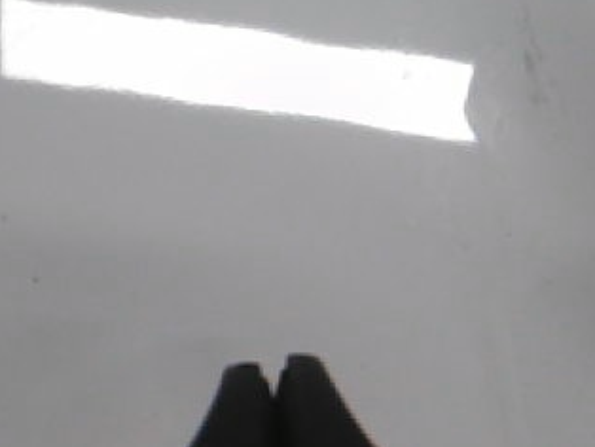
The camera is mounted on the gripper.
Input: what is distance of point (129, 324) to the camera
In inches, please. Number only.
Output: 7
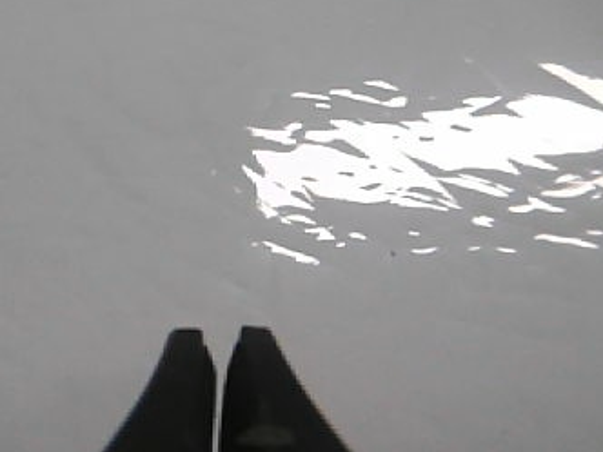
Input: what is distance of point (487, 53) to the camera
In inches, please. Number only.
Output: 8
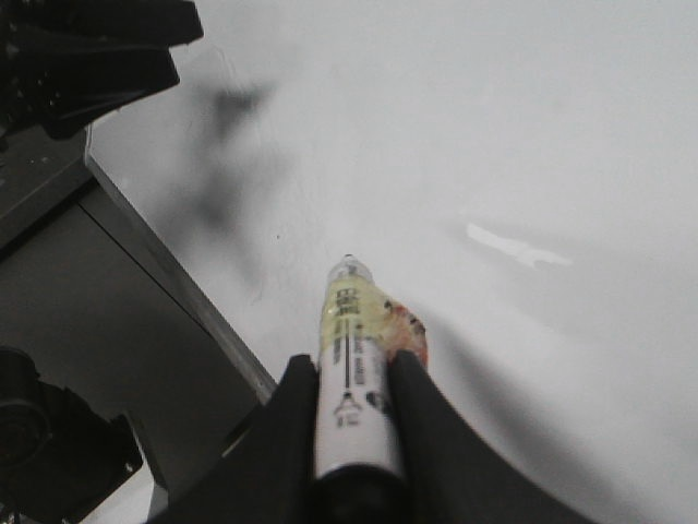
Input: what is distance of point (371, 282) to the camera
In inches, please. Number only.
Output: 6
